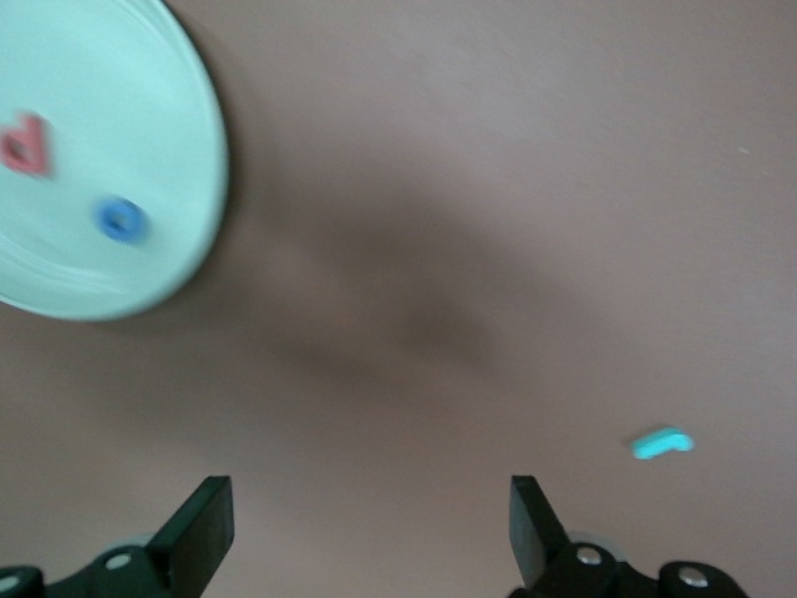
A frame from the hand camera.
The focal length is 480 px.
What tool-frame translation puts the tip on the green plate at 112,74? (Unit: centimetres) left by 14 / up by 18 / forward by 11
